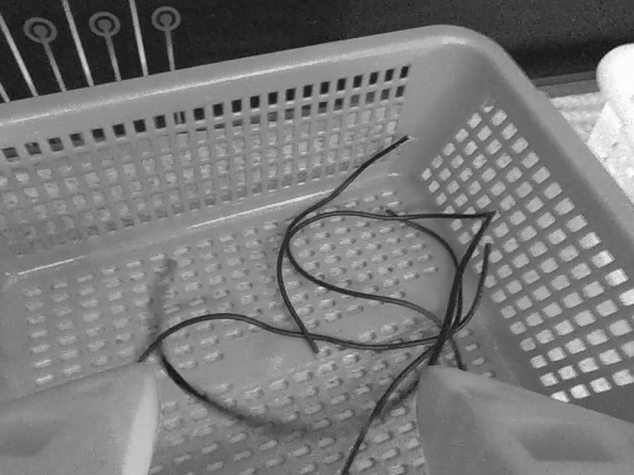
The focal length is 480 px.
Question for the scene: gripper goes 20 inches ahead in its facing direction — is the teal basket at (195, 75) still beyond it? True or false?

false

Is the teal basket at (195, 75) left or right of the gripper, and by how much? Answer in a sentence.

I'd say 1.9 inches to the left.

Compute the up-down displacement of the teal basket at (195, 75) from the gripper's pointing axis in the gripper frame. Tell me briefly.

Target offset 1.0 inches up.

